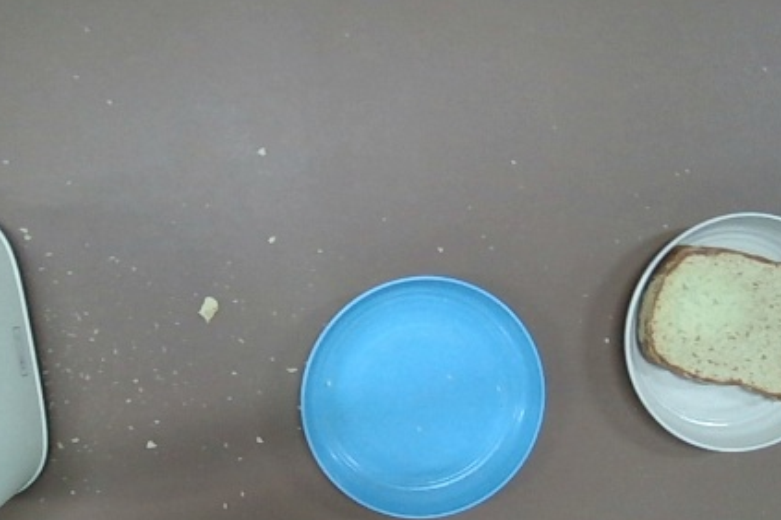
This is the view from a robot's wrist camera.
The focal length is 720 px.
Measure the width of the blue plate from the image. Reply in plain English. 19.9 cm or so.
